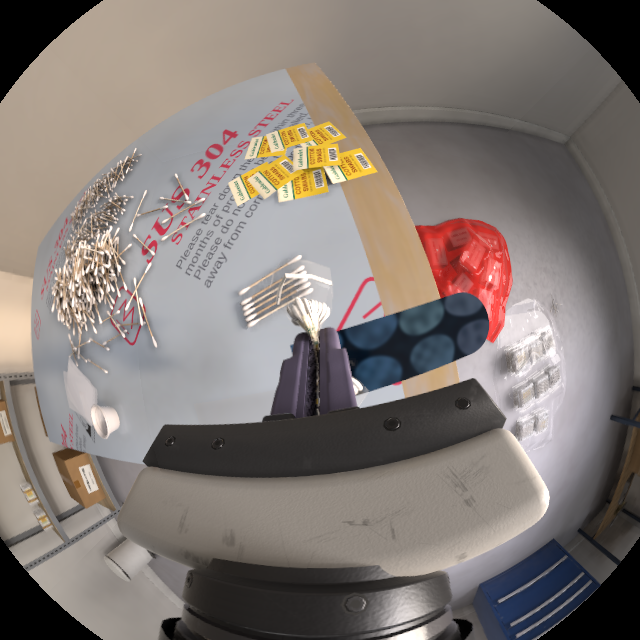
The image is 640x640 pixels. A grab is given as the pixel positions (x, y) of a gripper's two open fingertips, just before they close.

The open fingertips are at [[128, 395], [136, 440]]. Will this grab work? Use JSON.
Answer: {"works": false, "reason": "misses"}

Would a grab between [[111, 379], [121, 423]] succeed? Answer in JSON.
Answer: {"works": false, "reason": "finger_hits_object"}

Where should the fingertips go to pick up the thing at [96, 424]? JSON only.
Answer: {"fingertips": [[103, 395], [119, 441]]}

